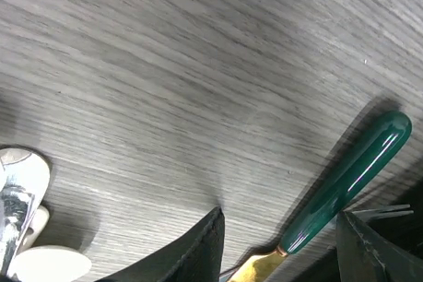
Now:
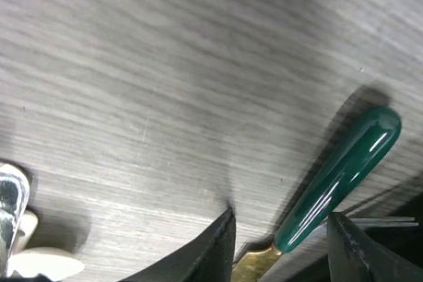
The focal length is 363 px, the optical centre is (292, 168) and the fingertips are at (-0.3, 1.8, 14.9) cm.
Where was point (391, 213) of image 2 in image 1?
[384, 208]
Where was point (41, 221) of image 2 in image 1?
[51, 219]
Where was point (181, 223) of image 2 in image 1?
[188, 220]
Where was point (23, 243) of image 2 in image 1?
[30, 242]
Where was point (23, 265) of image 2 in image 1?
[26, 265]
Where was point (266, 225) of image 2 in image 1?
[270, 223]
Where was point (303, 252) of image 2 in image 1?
[302, 253]
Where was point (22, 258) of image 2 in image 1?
[27, 256]
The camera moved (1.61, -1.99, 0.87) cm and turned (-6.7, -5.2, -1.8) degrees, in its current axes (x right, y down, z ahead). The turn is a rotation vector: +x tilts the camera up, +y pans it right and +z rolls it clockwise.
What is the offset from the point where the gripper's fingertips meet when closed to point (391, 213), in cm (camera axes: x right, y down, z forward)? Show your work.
Same point in image 1: (384, 208)
Lens distortion: small
With the camera's turn undone = (384, 208) rotated by (6.7, 5.2, 1.8) degrees = (419, 169)
Parallax in y = 169 - 213 = -44 px
Pixels from centre = 169 - 168 = 1 px
Depth = (focal length * move down - pixels from centre * move ahead) / parallax = (363 * (-1.99) - 1 * 0.87) / (-44) = (-722.37 - 0.87) / (-44) = -723.24 / (-44) = 16.4 cm
Right of the camera = (x - centre x) * depth / focal length = (391 - 292) * 16.4 / 363 = 4.5 cm
Down from the camera = (y - centre y) * depth / focal length = (213 - 168) * 16.4 / 363 = 2.0 cm
Offset = (right, down, depth) - fingertips = (4.5, 2.0, 16.4) - (-0.3, 1.8, 14.9) = (4.8, 0.2, 1.5) cm
Between the fingers? maybe
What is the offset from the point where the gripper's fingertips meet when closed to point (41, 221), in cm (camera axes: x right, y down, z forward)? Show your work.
Same point in image 1: (51, 219)
Lens distortion: small
With the camera's turn undone = (51, 219) rotated by (6.7, 5.2, 1.8) degrees = (97, 168)
Parallax in x = 97 - 41 = 56 px
Pixels from centre = 97 - 292 = -195 px
Depth = (focal length * move right - pixels from centre * move ahead) / parallax = (363 * 1.61 - (-195) * 0.87) / 56 = (584.43 - (-169.65)) / 56 = 754.08 / 56 = 13.5 cm
Right of the camera = (x - centre x) * depth / focal length = (41 - 292) * 13.5 / 363 = -9.3 cm
Down from the camera = (y - centre y) * depth / focal length = (221 - 168) * 13.5 / 363 = 2.0 cm
Offset = (right, down, depth) - fingertips = (-9.3, 2.0, 13.5) - (-0.3, 1.8, 14.9) = (-9.0, 0.2, -1.4) cm
Between the fingers? no
